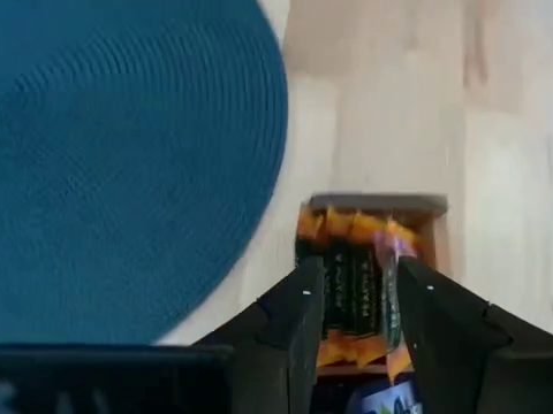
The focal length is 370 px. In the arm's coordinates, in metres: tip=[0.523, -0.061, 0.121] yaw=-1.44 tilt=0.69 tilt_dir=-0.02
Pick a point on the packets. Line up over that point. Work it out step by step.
Packets: at (354, 259)
Where the gripper would land: (336, 296)
Offset right in the picture ≈ 0.008 m
Offset up in the picture ≈ 0.017 m
Picture right, in the arm's axes = (cos(yaw), sin(yaw)) = (cos(-1.44), sin(-1.44)) = (0.130, -0.991)
Picture up, in the arm's axes = (-sin(yaw), cos(yaw)) = (0.991, 0.130)
Move = offset right · picture right + offset up · picture up = 0.008 · (0.130, -0.991) + 0.017 · (0.991, 0.130) = (0.018, -0.006) m
Target = tip + move = (0.523, -0.061) + (0.018, -0.006) = (0.541, -0.067) m
Distance to move = √(0.018² + (-0.006)²) = 0.019 m
Lined up before the move (within 0.02 m)? 0.019 < 0.02, so yes
